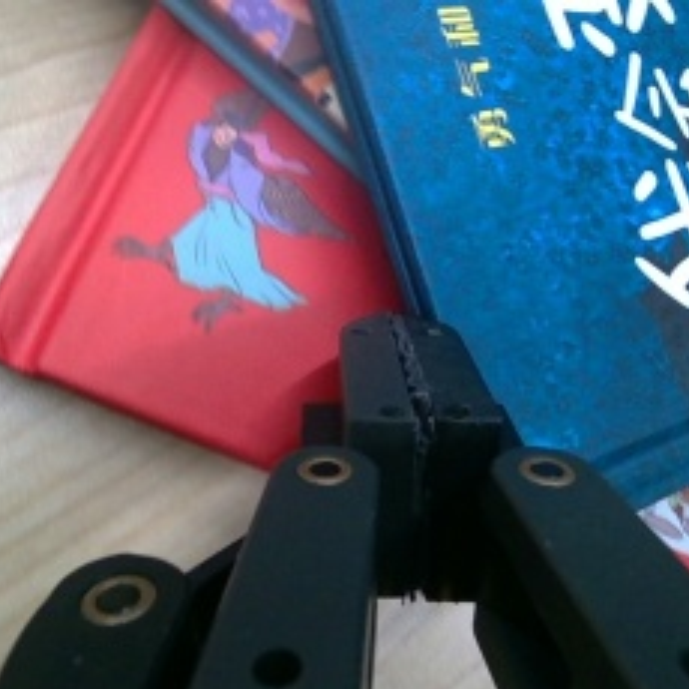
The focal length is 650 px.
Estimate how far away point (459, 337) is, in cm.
9.5
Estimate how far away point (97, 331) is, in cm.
9.7
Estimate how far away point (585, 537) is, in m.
0.062
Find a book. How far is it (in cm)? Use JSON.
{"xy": [196, 271], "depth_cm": 10.4}
